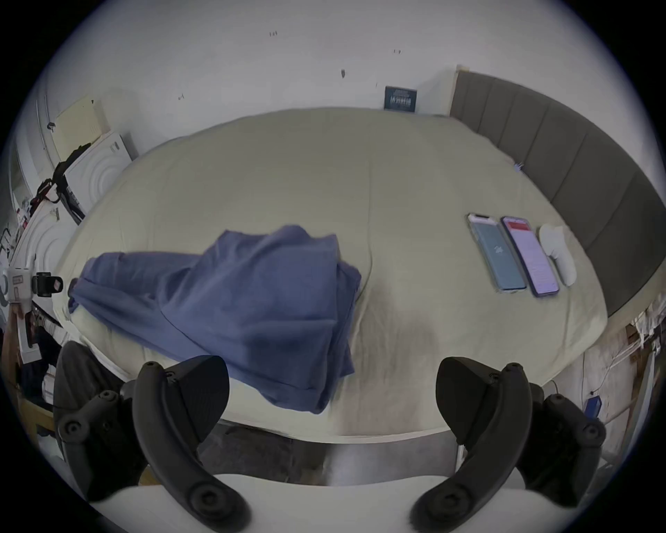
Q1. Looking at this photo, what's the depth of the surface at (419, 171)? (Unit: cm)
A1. That's 37.4 cm.

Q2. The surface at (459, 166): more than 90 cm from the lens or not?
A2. No.

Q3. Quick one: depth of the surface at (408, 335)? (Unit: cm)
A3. Roughly 19.8 cm.

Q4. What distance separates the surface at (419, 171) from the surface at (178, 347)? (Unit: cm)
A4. Looks like 52.8 cm.

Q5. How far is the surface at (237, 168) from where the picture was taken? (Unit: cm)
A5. Around 39.2 cm.

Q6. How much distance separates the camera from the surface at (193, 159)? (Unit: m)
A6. Estimated at 0.467 m.

